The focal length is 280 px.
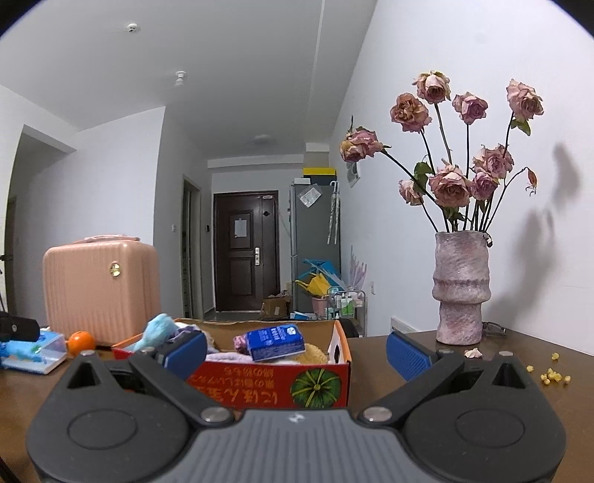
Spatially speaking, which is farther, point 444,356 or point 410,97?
point 410,97

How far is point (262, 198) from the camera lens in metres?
4.81

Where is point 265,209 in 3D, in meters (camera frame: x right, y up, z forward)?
(-0.572, 1.037, 4.806)

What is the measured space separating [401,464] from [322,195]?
3.16 meters

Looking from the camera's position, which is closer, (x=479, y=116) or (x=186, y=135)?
(x=479, y=116)

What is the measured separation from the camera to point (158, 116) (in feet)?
8.21

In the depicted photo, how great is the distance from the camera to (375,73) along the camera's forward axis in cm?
141.5

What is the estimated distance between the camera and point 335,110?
8.976ft

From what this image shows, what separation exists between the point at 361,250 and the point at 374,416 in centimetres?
222.0

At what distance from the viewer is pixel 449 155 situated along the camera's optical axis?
467 millimetres

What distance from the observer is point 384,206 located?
5.272 ft

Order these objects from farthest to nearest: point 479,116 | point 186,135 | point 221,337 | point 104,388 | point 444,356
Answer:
point 186,135
point 221,337
point 479,116
point 444,356
point 104,388

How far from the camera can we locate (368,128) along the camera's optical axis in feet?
5.76

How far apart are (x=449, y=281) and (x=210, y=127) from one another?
12.012 feet

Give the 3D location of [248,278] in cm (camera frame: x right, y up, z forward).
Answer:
(-86.1, -17.6, 481.9)

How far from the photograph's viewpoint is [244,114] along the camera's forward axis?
2.99 meters

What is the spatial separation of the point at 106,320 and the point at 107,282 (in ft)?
0.27
